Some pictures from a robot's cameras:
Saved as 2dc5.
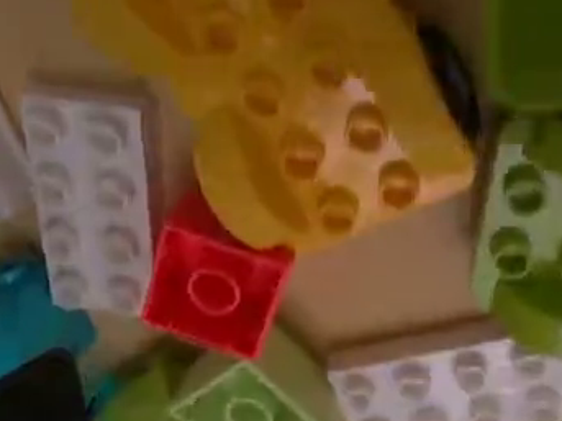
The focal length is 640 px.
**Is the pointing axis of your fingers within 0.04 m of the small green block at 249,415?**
no

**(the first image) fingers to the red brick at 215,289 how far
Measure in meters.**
0.077

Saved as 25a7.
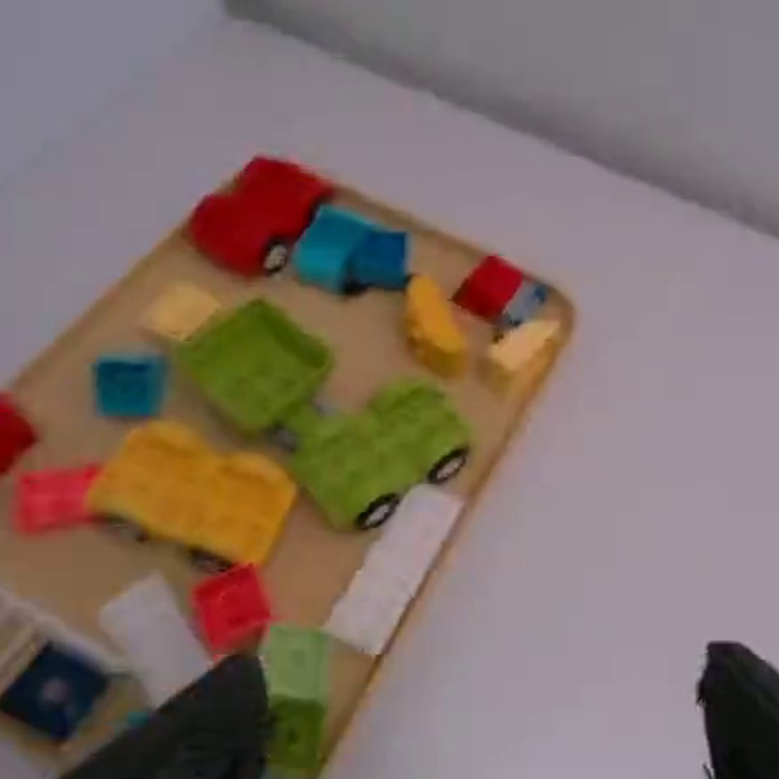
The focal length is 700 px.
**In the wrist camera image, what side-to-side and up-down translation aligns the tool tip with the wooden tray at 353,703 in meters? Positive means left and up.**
[0.064, -0.191]

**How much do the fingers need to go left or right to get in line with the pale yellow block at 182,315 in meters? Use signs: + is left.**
0.182

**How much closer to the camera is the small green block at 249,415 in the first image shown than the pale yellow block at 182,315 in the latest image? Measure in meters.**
0.240

